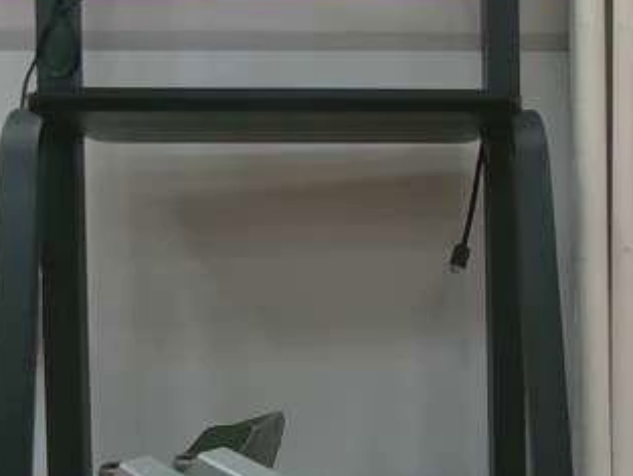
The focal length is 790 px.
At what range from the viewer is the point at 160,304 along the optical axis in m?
1.085

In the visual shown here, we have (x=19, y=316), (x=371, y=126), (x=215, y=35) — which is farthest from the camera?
(x=215, y=35)

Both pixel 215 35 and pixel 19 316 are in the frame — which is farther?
pixel 215 35

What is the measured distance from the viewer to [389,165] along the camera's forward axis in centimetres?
107.2

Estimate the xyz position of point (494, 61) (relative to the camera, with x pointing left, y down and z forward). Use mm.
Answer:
(-218, -215, 948)

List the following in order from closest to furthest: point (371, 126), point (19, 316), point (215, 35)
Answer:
point (19, 316) < point (371, 126) < point (215, 35)

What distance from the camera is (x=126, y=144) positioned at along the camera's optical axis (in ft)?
3.541

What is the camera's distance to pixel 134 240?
1085mm

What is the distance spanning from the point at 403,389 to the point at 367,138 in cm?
34.9

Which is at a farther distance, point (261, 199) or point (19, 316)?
point (261, 199)

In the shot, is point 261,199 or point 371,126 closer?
point 371,126

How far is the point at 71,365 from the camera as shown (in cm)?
95.2

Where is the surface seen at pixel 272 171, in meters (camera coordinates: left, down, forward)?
(0.056, -0.089, 1.076)

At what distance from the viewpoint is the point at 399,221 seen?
107.3 cm

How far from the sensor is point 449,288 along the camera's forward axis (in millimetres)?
1072

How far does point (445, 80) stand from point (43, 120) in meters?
0.510

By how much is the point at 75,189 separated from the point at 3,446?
30.5 cm

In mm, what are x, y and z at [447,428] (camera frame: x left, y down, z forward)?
(-182, 263, 1076)

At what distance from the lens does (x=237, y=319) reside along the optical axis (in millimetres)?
1082

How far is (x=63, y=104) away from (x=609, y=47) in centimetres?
61.7

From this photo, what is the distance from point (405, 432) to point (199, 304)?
1.075ft

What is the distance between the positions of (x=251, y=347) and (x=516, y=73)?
497 millimetres

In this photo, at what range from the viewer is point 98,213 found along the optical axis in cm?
108.5
